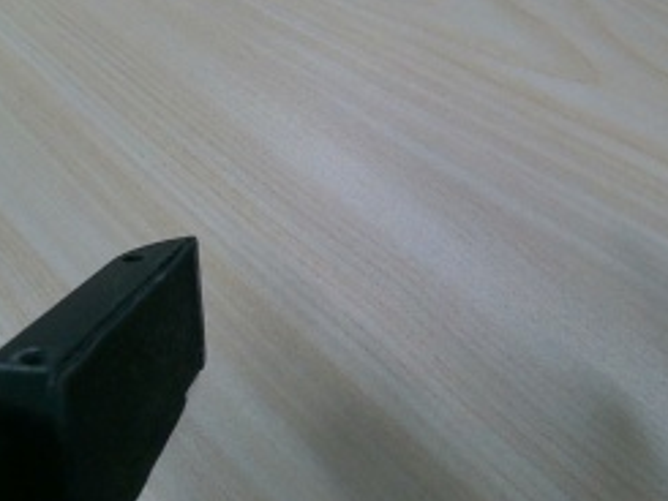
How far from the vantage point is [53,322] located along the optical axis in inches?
2.75

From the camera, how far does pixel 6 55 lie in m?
0.190

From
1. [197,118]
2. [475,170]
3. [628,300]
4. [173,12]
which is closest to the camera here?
[628,300]

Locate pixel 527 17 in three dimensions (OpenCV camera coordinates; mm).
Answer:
(57, -69, 166)

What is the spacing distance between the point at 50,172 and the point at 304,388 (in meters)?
0.093

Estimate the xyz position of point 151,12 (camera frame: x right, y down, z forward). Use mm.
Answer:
(-57, -76, 190)

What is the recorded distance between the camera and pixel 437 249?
138mm

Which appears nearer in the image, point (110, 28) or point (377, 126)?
point (377, 126)

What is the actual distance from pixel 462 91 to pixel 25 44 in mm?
137

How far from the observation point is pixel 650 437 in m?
0.112

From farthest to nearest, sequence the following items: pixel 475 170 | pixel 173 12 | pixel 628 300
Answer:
pixel 173 12 > pixel 475 170 > pixel 628 300

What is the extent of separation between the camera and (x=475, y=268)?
0.440 feet

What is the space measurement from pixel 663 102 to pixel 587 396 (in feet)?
0.271

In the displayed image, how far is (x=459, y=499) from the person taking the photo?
0.114 m

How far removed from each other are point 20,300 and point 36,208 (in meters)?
0.026

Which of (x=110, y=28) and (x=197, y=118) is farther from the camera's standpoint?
(x=110, y=28)

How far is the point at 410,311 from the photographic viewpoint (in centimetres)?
13.2

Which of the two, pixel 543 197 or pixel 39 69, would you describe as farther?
pixel 39 69

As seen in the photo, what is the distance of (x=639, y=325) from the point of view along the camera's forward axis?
0.122 metres

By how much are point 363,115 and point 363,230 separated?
0.035 meters

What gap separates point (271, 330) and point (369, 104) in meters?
0.067

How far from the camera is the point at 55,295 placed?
14.9 centimetres

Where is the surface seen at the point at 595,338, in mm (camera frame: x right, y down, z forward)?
(56, 19, 123)
